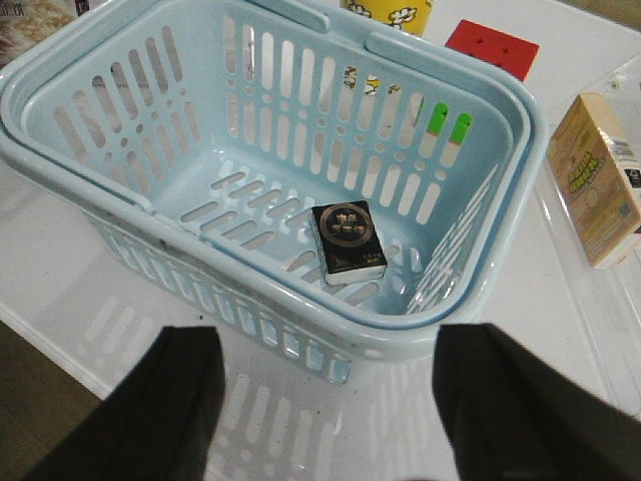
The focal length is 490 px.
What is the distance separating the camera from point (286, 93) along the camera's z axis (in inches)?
17.06

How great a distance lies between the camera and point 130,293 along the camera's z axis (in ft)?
1.410

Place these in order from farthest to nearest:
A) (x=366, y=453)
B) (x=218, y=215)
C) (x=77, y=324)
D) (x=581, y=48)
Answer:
1. (x=581, y=48)
2. (x=218, y=215)
3. (x=77, y=324)
4. (x=366, y=453)

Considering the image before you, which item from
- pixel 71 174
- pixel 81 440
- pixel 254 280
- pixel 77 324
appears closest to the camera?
pixel 81 440

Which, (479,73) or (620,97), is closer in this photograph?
(479,73)

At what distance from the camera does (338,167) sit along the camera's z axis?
1.529 ft

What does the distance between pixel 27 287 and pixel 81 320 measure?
60mm

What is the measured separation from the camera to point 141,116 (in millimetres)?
408

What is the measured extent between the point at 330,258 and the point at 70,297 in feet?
0.735

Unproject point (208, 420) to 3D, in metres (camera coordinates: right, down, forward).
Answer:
(-0.022, 0.038, 0.099)

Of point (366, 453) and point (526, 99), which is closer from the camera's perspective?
point (526, 99)

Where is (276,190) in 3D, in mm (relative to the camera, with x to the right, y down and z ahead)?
(-41, -38, 495)

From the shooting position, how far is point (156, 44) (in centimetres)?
39.0

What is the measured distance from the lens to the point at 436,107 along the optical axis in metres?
0.373

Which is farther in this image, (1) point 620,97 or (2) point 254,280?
(1) point 620,97

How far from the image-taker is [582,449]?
7.0 centimetres

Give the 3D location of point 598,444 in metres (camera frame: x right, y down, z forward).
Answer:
(0.039, 0.030, 0.069)

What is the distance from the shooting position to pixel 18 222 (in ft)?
1.514

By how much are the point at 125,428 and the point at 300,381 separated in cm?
33.1

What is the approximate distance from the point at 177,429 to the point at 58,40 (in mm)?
323

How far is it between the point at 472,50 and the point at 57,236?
444 millimetres

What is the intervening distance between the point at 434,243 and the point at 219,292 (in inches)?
8.00

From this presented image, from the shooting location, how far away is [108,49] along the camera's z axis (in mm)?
352
